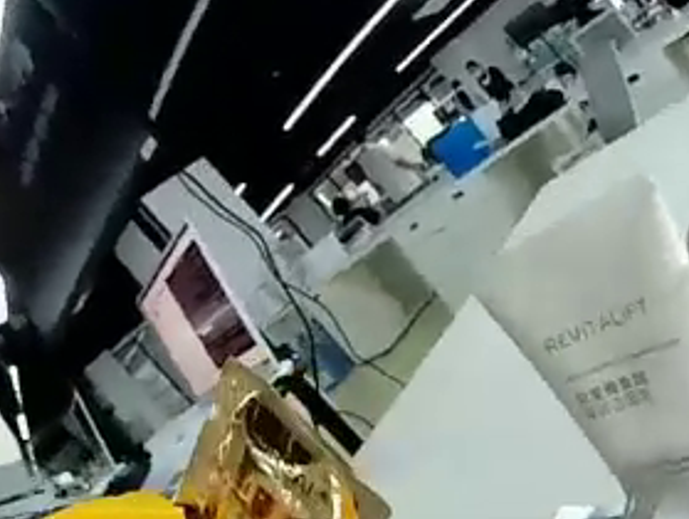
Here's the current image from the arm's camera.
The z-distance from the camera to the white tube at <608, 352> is 12 cm.
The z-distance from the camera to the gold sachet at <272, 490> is 12 cm.
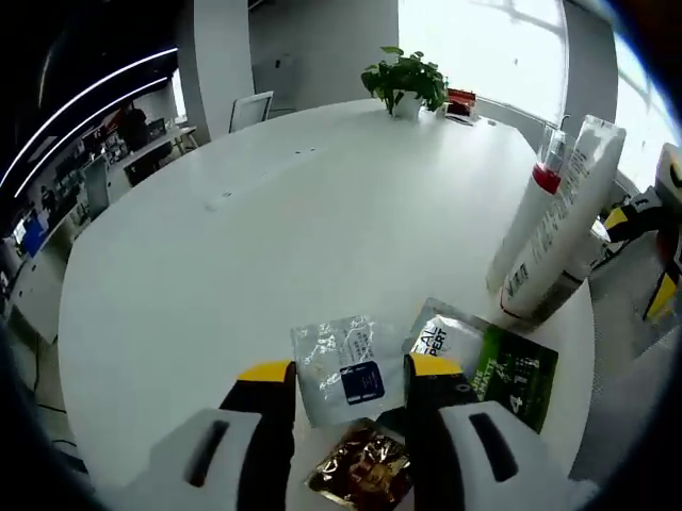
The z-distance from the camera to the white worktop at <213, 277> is 22 cm.
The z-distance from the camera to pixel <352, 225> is 27 cm.
